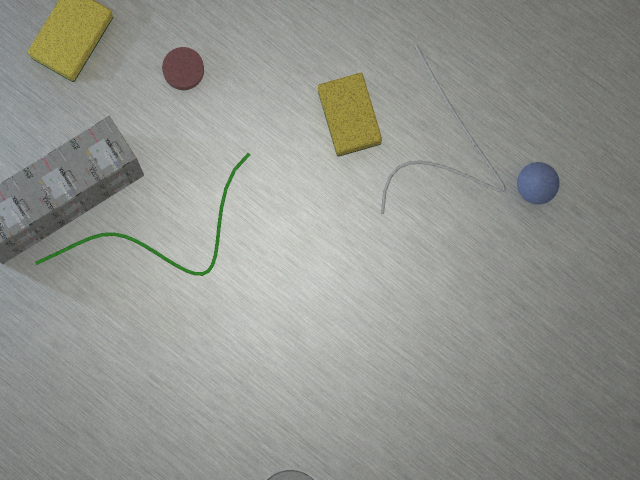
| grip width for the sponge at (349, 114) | 0.2 feet |
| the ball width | 0.2 feet |
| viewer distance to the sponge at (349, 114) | 9.5 feet |
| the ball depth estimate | 9.4 feet |
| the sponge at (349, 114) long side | 0.3 feet |
